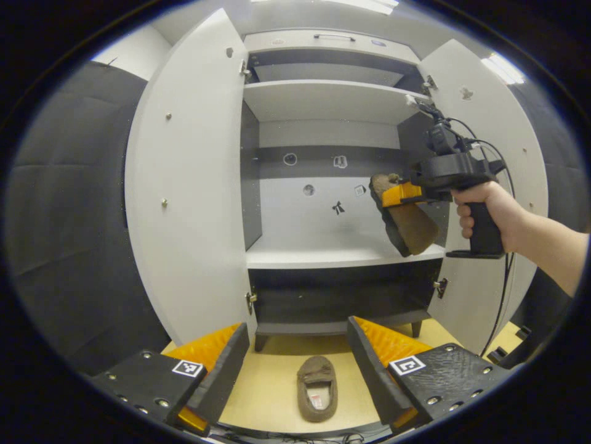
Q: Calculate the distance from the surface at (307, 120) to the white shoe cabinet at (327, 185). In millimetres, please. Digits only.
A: 267
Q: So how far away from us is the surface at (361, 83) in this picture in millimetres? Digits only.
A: 373
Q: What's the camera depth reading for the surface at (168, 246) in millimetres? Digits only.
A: 157
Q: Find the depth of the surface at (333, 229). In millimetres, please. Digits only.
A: 650
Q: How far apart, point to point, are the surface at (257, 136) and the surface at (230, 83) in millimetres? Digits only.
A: 310
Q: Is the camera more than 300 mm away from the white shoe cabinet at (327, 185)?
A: Yes
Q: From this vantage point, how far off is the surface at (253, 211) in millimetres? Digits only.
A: 547
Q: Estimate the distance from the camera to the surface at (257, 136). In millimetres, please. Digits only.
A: 580
